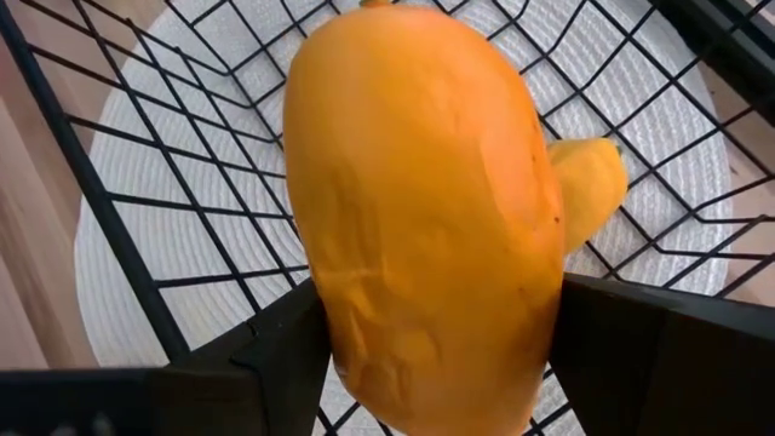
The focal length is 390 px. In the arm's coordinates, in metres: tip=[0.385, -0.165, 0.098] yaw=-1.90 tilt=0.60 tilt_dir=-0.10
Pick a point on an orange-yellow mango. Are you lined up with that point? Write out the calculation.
Orange-yellow mango: pixel (423, 218)
Going straight down, the gripper lands at: (432, 285)
Error right in the image ≈ 0.001 m
Error up in the image ≈ 0.011 m
Image right, in the arm's axes = (cos(yaw), sin(yaw)) = (cos(-1.90), sin(-1.90)) = (-0.323, -0.946)
Image up, in the arm's axes = (-sin(yaw), cos(yaw)) = (0.946, -0.323)
Move = error right × image right + error up × image up = 0.001 × (-0.323, -0.946) + 0.011 × (0.946, -0.323) = (0.010, -0.004) m
New position = tip + move = (0.385, -0.165) + (0.010, -0.004) = (0.395, -0.169) m
Length of the move = √(0.010² + (-0.004)²) = 0.011 m
Lined up (within 0.02 m)? 0.011 < 0.02, so yes
